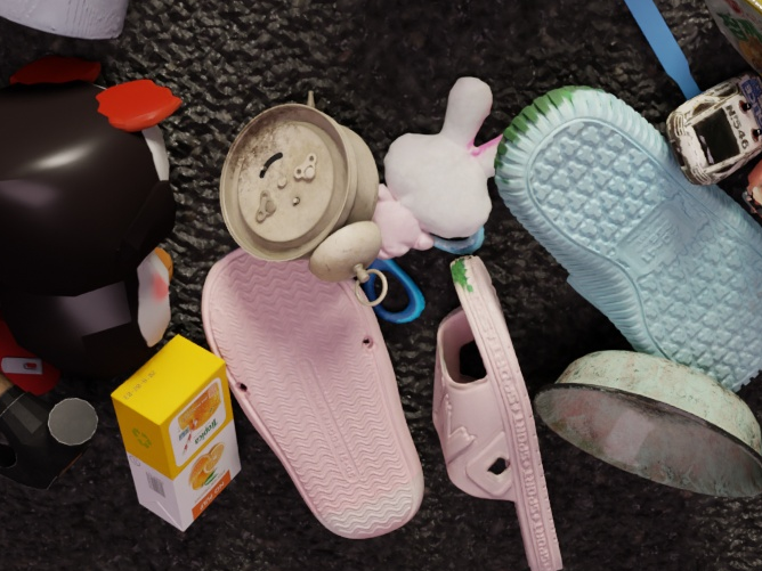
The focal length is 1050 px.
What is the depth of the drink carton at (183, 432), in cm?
67.9
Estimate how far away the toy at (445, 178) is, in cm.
64.9
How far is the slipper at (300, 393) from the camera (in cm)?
69.4
